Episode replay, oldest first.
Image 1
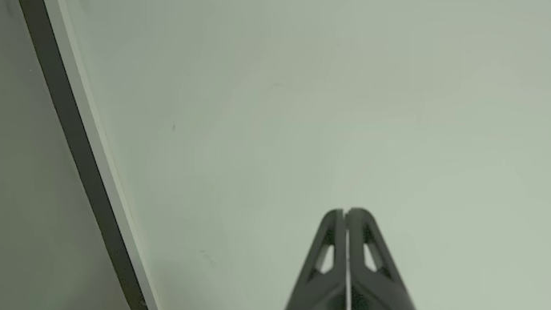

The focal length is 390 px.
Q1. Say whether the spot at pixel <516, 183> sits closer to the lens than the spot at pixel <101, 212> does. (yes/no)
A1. yes

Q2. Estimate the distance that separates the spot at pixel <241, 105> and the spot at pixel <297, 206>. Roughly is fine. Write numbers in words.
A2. twenty-two centimetres

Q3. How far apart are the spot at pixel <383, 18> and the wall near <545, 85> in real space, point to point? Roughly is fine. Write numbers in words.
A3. twenty-eight centimetres

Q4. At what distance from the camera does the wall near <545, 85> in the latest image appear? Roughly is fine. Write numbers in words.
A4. fifty-seven centimetres

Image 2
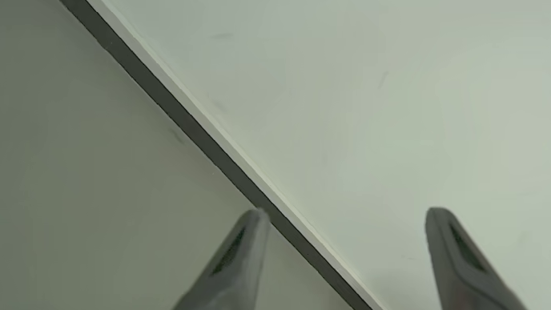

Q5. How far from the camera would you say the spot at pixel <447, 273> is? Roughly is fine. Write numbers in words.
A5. eight centimetres

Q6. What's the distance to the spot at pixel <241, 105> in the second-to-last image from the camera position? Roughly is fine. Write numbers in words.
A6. sixty-eight centimetres

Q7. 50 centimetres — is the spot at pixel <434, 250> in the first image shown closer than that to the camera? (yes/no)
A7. no

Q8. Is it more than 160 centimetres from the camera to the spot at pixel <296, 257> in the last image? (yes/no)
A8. no

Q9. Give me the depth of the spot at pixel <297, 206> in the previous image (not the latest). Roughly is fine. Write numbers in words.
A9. seventy-four centimetres

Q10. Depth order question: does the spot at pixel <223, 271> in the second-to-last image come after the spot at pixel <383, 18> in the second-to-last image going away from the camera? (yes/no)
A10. yes

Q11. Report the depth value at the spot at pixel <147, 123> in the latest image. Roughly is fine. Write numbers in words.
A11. seventy-four centimetres

